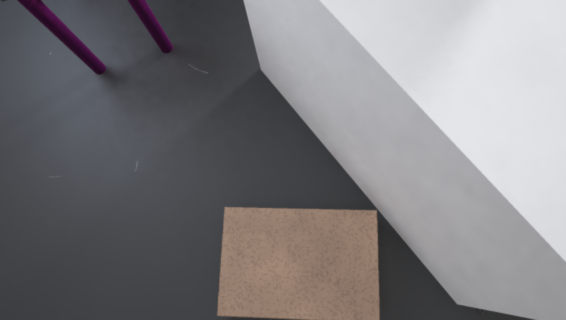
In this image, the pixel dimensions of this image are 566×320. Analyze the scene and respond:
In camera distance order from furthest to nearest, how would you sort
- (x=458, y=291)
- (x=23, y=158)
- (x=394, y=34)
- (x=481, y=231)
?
(x=23, y=158)
(x=458, y=291)
(x=481, y=231)
(x=394, y=34)

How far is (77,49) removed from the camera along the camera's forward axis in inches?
19.93

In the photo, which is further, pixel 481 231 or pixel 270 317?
pixel 270 317

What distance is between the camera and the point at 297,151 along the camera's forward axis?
51.9 cm

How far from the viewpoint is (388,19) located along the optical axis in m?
0.258

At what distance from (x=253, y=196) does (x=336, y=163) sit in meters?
0.107

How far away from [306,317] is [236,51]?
1.121 ft

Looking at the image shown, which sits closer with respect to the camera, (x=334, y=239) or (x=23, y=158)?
(x=334, y=239)

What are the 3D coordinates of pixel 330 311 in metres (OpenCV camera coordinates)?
(0.048, 0.154, 0.429)

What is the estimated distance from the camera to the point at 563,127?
233mm

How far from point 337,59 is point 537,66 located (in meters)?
0.124

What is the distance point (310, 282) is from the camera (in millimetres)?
438

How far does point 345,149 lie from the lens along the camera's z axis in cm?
44.4

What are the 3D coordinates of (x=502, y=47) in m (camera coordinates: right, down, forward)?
(0.129, -0.066, 0.248)

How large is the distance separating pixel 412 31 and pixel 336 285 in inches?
10.84

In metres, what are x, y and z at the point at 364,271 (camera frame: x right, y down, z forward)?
(0.085, 0.115, 0.437)

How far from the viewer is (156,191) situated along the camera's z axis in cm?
51.8

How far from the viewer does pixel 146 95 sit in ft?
1.815

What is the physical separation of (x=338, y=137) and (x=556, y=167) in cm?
22.8

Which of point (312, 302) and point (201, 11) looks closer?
point (312, 302)

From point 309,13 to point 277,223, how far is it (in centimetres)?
23.8

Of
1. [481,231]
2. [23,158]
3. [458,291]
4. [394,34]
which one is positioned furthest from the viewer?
[23,158]

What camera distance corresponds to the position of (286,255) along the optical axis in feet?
1.465
